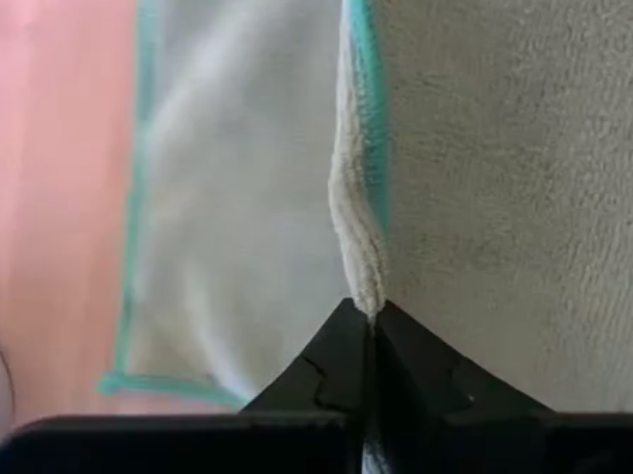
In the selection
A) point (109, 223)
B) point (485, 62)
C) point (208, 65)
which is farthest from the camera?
point (109, 223)

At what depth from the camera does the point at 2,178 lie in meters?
0.211

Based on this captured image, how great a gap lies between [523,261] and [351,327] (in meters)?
0.084

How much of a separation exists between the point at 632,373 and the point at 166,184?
177mm

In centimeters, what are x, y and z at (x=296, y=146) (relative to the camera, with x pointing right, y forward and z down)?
(-0.7, 16.4, -3.2)

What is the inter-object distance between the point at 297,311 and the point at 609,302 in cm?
10.5

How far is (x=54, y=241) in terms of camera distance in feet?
0.680

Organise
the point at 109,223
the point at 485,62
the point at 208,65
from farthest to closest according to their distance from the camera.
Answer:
the point at 109,223 → the point at 208,65 → the point at 485,62

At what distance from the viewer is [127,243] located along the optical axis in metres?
0.195

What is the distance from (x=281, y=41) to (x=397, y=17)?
0.040 meters

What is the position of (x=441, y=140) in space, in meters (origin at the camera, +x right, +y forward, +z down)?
(0.041, 0.147, -0.031)

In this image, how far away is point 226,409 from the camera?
19.0 centimetres

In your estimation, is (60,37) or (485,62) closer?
(485,62)

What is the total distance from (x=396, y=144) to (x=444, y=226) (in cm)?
3.2

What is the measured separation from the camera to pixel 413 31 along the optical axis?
14.5 cm

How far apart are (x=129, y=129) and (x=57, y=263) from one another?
7.3 centimetres

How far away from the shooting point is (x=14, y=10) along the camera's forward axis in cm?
19.4

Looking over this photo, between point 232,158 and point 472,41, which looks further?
point 232,158

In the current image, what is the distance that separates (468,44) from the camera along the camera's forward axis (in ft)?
0.461

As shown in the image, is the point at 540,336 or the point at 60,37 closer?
the point at 540,336

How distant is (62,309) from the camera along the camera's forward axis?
213mm

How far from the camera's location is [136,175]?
7.39 inches

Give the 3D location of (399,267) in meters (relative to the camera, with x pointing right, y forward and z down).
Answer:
(0.028, 0.154, 0.010)
